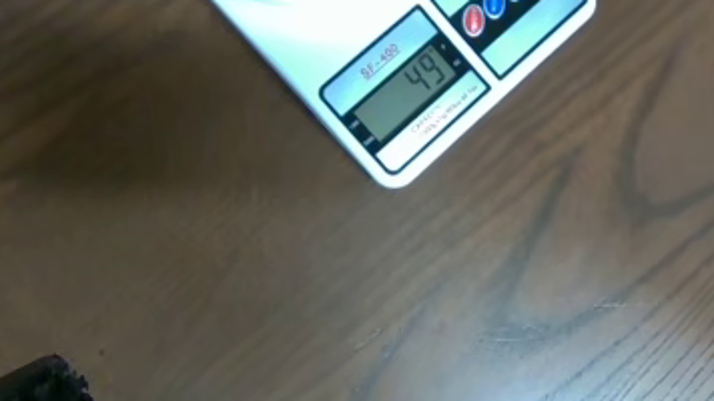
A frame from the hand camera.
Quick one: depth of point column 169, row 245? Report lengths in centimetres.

32.6 centimetres

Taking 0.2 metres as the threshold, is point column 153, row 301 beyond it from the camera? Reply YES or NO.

YES

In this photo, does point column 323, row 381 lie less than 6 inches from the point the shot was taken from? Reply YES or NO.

NO

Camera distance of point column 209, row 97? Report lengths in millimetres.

335 millimetres

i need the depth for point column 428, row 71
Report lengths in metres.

0.319 metres

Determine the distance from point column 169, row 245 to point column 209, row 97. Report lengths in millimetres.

77 millimetres

